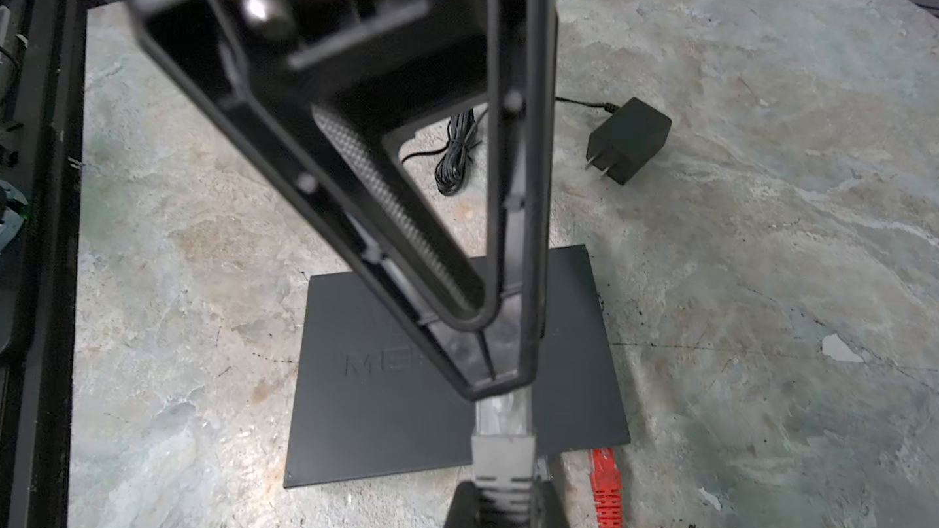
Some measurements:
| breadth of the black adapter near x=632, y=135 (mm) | 38 |
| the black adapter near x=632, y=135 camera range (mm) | 299 |
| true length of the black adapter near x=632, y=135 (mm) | 55 |
